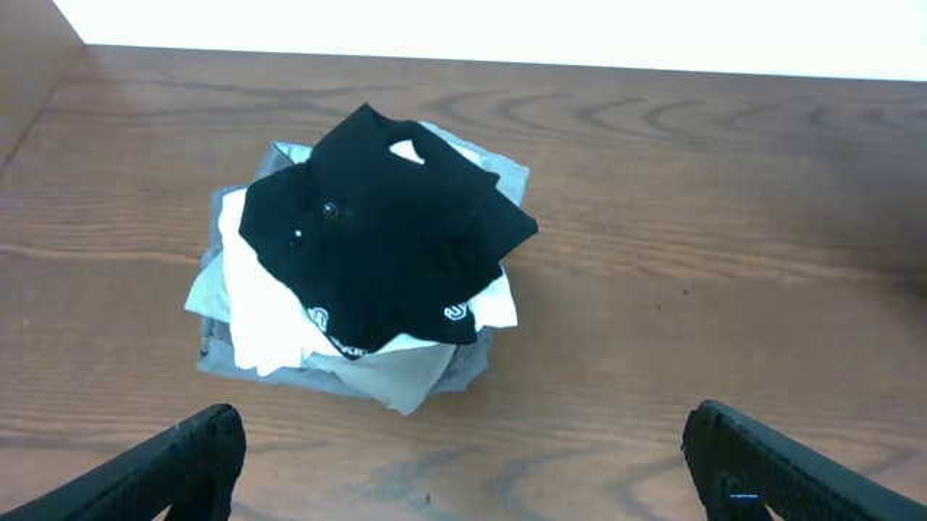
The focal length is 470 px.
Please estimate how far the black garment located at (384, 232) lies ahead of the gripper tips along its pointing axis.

The forward offset of the black garment located at (384, 232) from the gripper's fingertips along the gripper's pointing direction is 11 in.

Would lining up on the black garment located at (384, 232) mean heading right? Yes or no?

No.

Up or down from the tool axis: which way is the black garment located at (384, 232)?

In gripper coordinates, pointing straight at the black garment located at (384, 232) requires the gripper to move down.

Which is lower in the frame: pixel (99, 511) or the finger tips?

In the frame, pixel (99, 511) appears lower than the finger tips.

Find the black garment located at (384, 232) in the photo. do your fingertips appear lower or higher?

In the photo, the fingertips appear lower than the black garment located at (384, 232).

